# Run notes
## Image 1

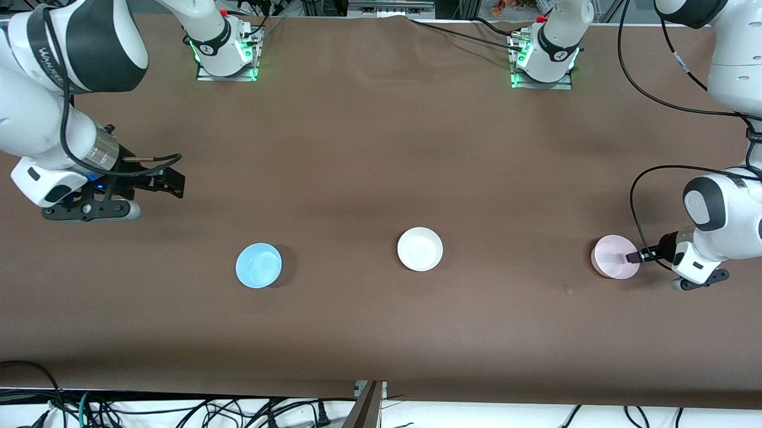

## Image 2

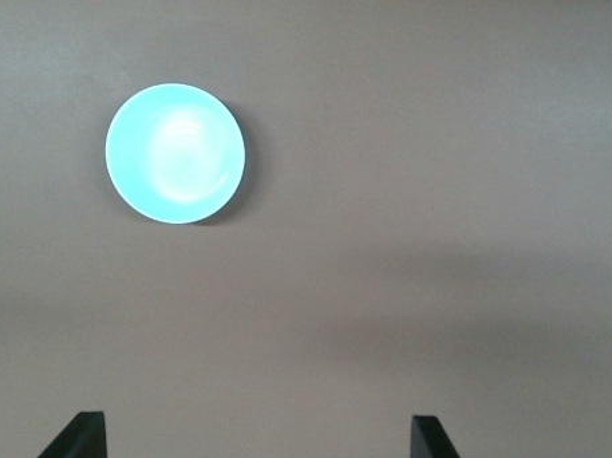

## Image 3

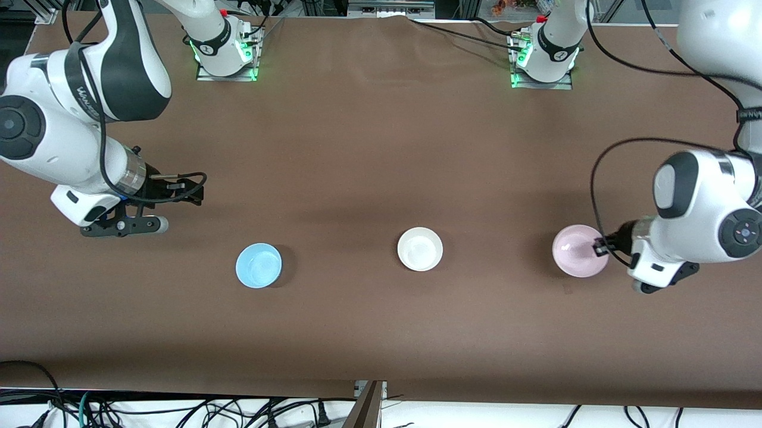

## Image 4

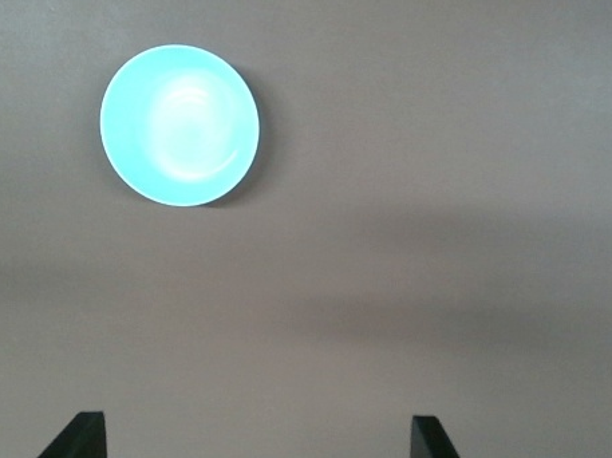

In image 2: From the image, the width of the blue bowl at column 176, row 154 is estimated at 0.123 m.
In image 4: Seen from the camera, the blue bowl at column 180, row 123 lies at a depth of 0.425 m.
